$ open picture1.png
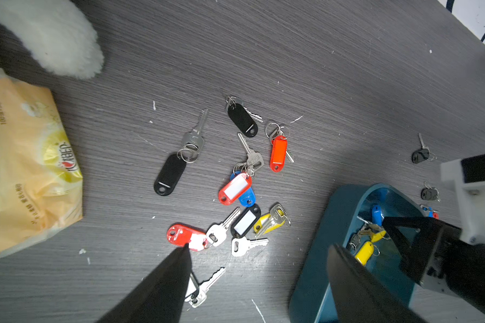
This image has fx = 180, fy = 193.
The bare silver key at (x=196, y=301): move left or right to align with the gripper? right
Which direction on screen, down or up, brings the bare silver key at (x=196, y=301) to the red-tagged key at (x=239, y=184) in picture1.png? up
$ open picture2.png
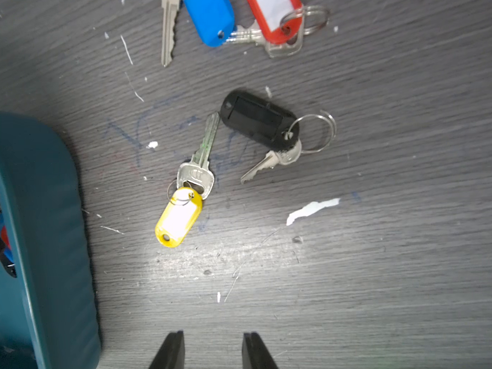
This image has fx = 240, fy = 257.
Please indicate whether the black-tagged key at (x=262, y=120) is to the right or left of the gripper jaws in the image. right
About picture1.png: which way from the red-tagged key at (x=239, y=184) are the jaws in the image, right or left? right
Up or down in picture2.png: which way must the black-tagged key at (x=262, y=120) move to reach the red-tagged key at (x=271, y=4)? up
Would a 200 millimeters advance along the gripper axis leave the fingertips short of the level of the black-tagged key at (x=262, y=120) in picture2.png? no
